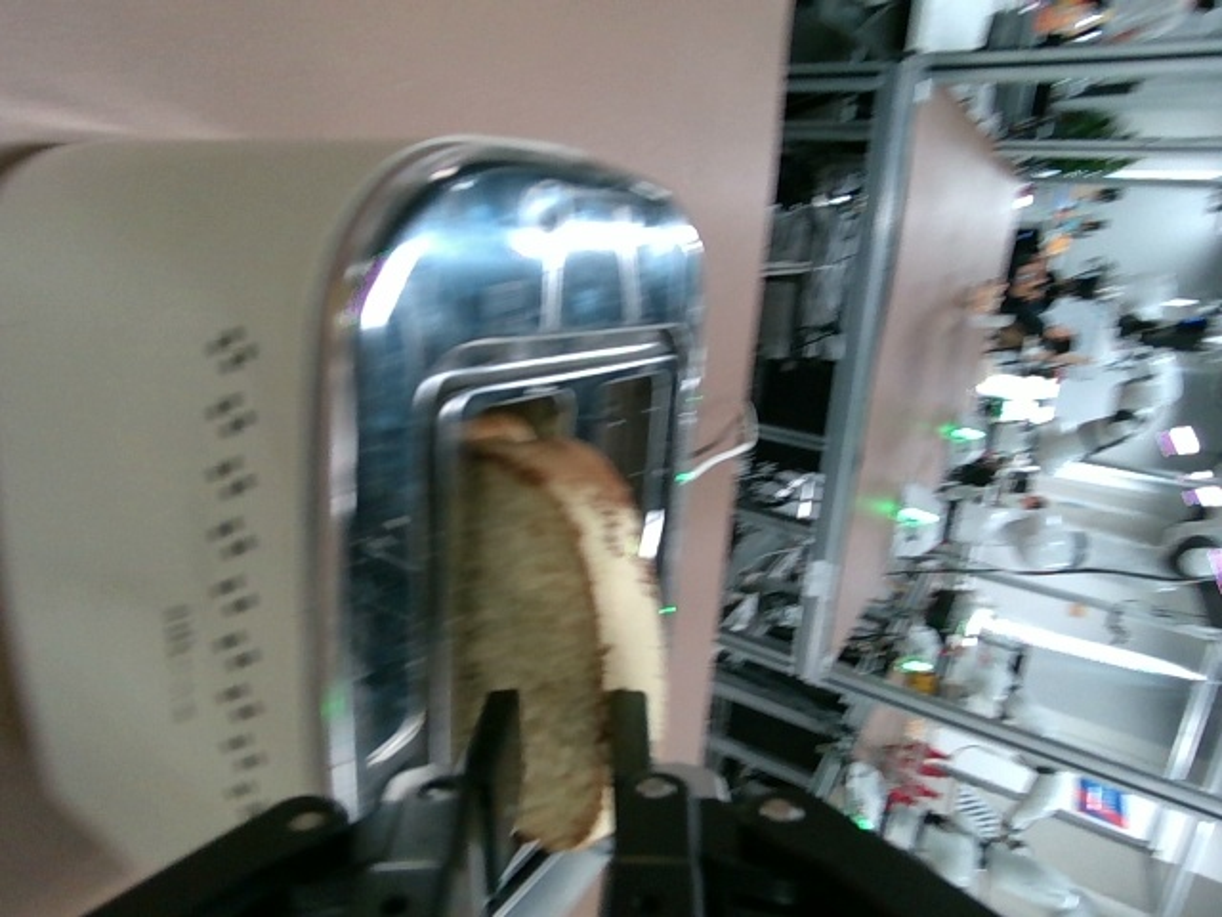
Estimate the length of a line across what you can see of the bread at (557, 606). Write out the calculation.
Actual span ~ 9.8 cm
Opposite edges: (557, 438), (557, 849)
Span in the image = 849 - 438 = 411 px
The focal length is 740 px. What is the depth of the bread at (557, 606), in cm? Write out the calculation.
Distance = focal length * actual span / span in the image = 740 * 9.8 / 411 = 17.6 cm
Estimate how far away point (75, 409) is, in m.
0.182
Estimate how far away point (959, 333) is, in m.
2.225
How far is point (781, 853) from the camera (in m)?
0.101
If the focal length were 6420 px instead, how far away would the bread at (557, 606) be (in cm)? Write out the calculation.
Distance = focal length * actual span / span in the image = 6420 * 9.8 / 411 = 153.1 cm
